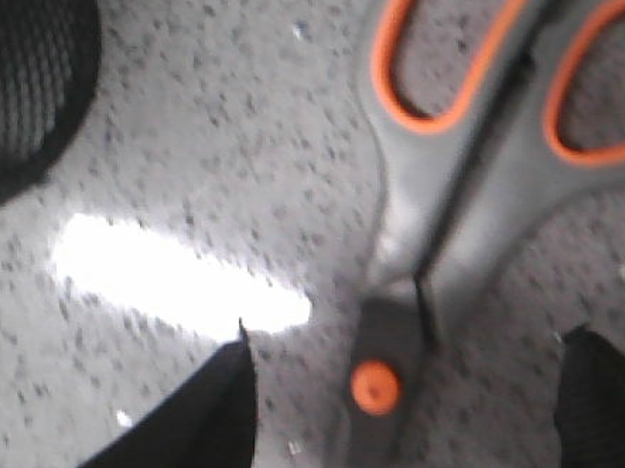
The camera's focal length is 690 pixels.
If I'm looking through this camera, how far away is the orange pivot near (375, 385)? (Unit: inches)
5.8 in
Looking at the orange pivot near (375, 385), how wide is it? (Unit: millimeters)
11 mm
